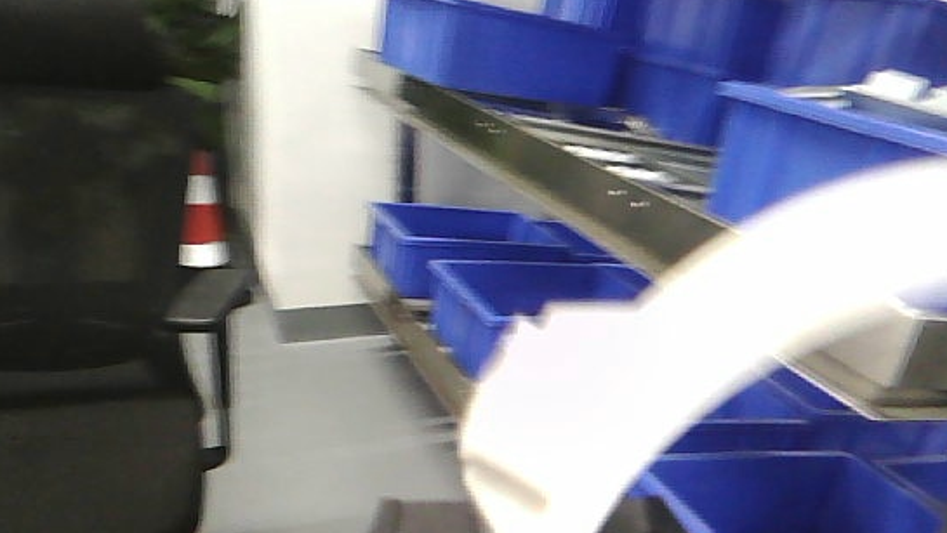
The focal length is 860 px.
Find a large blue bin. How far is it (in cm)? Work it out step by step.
Location: (450, 40)
Endpoints: (485, 92), (504, 9)
Apparent size = sqrt((504 - 485)^2 + (92 - 9)^2) = 85 px
Actual size: about 14.9 cm
Distance from the camera = focal length * actual size / apparent size = 860 * 14.9 / 85 = 150.8 cm
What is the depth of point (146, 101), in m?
1.298
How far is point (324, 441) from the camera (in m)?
2.363
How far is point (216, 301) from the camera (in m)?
1.333
